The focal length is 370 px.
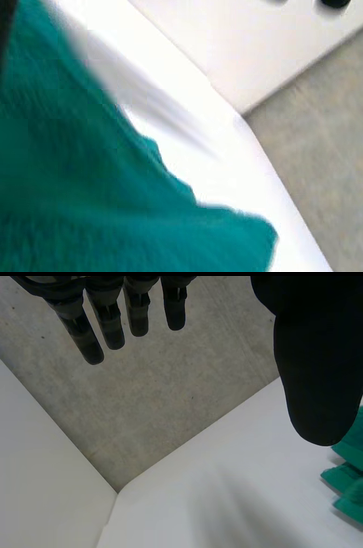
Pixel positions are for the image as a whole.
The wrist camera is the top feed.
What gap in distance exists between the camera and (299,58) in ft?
2.551

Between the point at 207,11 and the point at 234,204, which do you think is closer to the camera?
the point at 234,204

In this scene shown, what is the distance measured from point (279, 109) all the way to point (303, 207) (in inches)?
9.15

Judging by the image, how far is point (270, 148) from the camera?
31.02 inches

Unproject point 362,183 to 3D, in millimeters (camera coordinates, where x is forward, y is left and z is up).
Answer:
(641, -309, -80)

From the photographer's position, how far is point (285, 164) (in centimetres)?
74.8

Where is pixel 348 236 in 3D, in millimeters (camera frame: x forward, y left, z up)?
(619, -272, -163)

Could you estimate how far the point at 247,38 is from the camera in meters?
0.704

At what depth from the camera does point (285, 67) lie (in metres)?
0.783

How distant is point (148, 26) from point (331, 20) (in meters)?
0.386

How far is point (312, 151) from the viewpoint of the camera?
2.375ft

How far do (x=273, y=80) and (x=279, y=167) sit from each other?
7.55 inches

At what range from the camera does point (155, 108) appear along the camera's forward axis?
37.7cm

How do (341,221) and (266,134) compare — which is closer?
(341,221)

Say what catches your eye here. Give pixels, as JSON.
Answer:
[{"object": "green cloth", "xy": [20, 234]}]

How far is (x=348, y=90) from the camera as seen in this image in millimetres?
734

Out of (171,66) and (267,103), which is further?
(267,103)

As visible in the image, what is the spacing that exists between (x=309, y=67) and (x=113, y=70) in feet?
1.908
